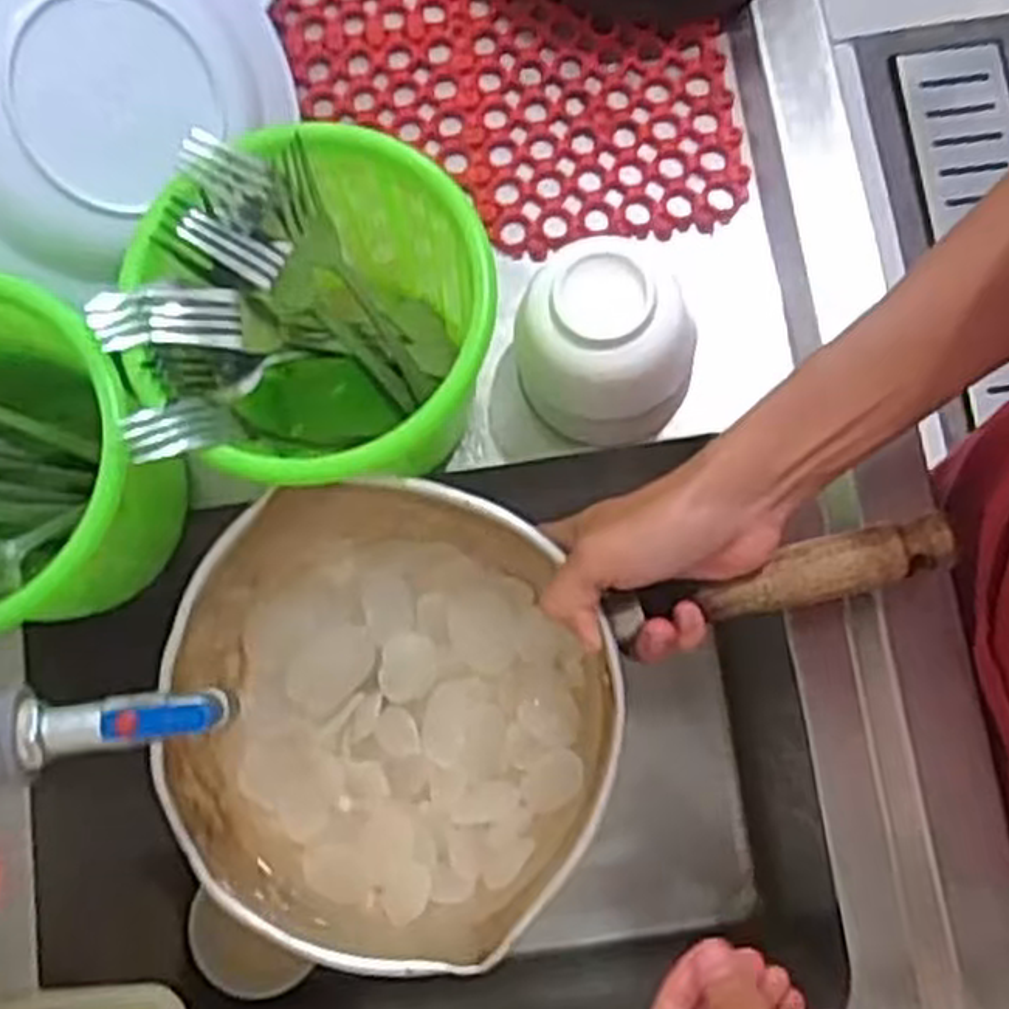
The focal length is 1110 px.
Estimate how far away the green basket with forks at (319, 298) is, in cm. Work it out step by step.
Opposite edges: (86, 306), (497, 303)
True size ≈ 19.8 cm
Size in pixels = √((497 - 86)² + (306 - 303)²) = 411 px
Depth = focal length · true size / size in pixels = 1110 · 19.8 / 411 = 53.5 cm
